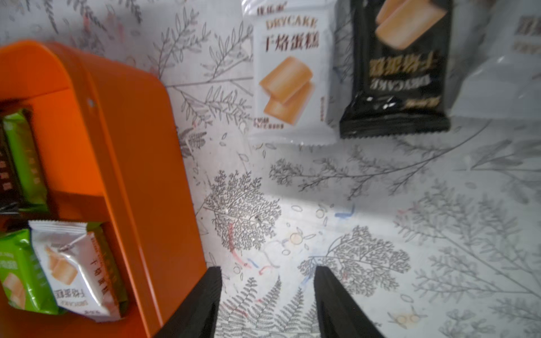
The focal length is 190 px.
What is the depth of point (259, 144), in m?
0.13
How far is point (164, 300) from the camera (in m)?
0.12
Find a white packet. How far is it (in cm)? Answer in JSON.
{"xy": [294, 25], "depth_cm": 10.0}
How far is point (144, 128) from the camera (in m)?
0.11
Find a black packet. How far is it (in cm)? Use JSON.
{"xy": [401, 48], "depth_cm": 9.4}
